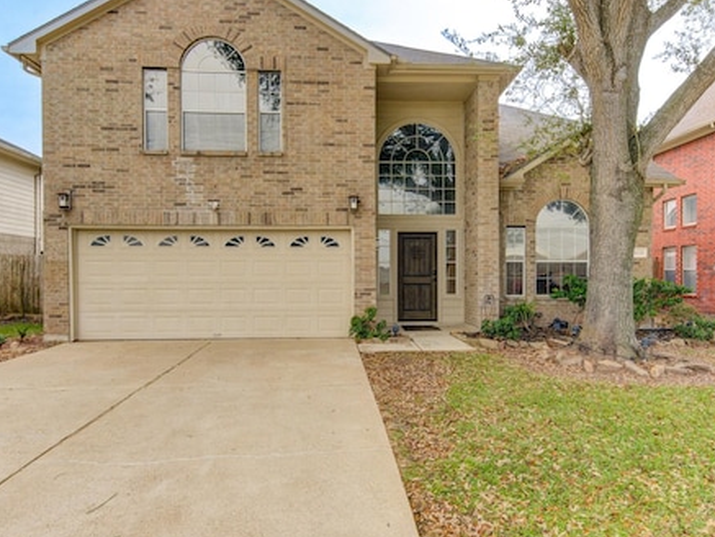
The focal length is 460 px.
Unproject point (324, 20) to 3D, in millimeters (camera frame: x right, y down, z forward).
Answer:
(-599, -4652, 8745)

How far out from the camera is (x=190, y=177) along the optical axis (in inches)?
345

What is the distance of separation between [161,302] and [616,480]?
810 cm

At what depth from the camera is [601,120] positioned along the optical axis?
6944 millimetres

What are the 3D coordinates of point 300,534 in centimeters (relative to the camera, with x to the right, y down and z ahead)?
(-31, 147, 249)

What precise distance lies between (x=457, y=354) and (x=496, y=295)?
2460 mm

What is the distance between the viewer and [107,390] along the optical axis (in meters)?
5.42

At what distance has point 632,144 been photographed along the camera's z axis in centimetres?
696

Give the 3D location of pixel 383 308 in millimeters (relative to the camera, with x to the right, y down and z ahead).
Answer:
(611, 922, 10347)

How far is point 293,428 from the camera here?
13.6 ft

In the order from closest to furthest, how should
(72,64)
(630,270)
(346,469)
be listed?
(346,469)
(630,270)
(72,64)

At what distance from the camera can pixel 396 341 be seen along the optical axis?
838cm

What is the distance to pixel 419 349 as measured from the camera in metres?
7.67

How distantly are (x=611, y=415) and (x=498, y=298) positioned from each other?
5035 millimetres

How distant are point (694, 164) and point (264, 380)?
1414 centimetres

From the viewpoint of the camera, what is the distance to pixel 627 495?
2816 millimetres

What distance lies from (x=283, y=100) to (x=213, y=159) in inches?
68.3

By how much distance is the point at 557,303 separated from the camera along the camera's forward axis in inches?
387

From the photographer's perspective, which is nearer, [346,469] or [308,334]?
[346,469]

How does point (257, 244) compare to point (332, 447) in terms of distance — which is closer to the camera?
point (332, 447)

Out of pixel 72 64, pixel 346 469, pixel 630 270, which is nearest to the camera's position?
pixel 346 469

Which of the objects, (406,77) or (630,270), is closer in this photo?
(630,270)

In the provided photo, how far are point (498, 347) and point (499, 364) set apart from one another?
4.26 ft
